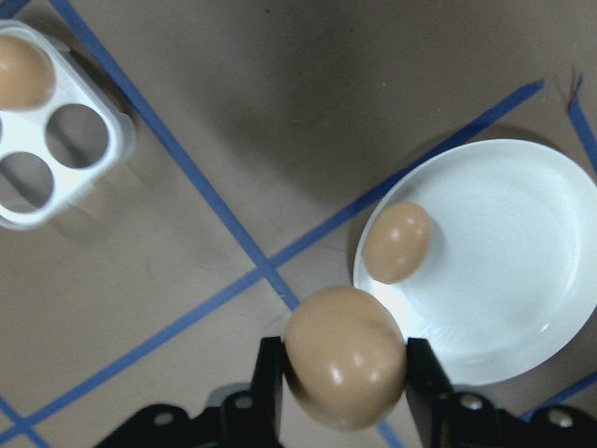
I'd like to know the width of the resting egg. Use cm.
4.3cm
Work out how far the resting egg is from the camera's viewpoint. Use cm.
Approximately 29.0cm.
